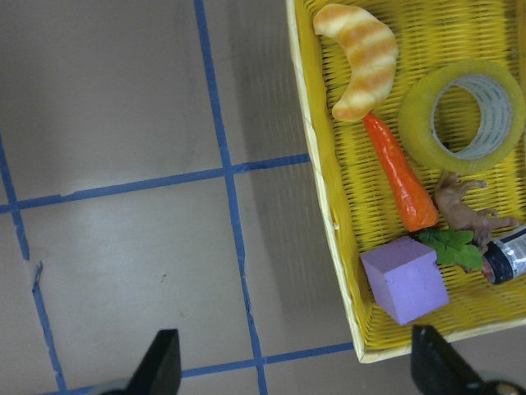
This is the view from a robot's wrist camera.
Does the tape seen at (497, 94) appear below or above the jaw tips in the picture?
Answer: Above.
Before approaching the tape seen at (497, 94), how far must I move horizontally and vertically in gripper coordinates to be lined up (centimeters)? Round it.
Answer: Right by 22 cm and up by 14 cm.
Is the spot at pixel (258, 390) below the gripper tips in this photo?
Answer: Yes.
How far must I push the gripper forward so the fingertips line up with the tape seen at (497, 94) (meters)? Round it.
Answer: 0.23 m.
